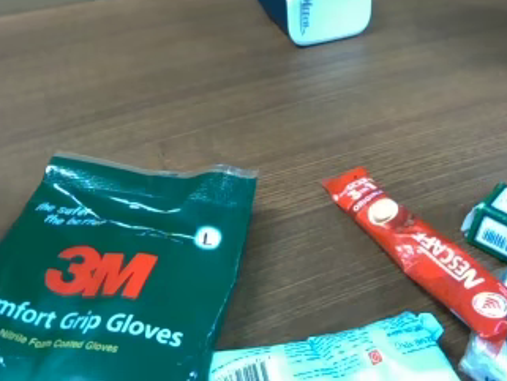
Question: Looking at the image, how far left or right of the fingertips is the green packet near x=105, y=285, in cm?
Answer: left: 7.2 centimeters

Question: What's the forward offset of the green packet near x=105, y=285 from the fingertips along the tool axis, in cm?
Answer: 12.7 centimeters

